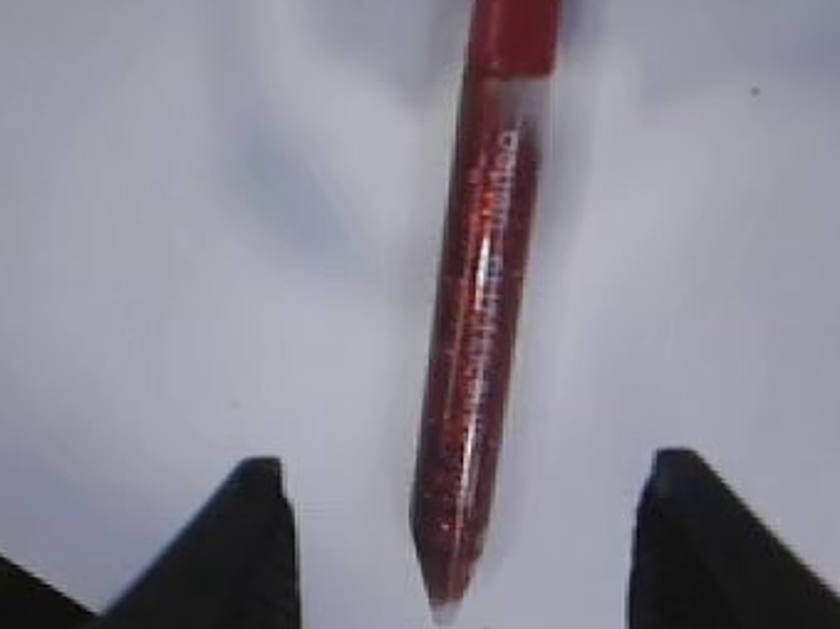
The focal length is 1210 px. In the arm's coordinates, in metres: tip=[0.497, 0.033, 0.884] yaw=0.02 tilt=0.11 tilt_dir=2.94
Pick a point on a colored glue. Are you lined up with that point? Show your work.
Colored glue: pixel (489, 256)
Spot straight below the gripper: (501, 200)
Gap right in the image ~ -0.001 m
Gap up in the image ~ -0.009 m
Image right, in the arm's axes = (cos(yaw), sin(yaw)) = (cos(0.02), sin(0.02)) = (1.000, 0.020)
Image up, in the arm's axes = (-sin(yaw), cos(yaw)) = (-0.020, 1.000)
Move = gap right * image right + gap up * image up = -0.001 * (1.000, 0.020) + (-0.009) * (-0.020, 1.000) = (-0.001, -0.009) m
New position = tip + move = (0.497, 0.033) + (-0.001, -0.009) = (0.496, 0.024) m
Distance to move = sqrt((-0.001)**2 + (-0.009)**2) = 0.009 m
Lined up (within 0.02 m)? 0.009 < 0.02, so yes
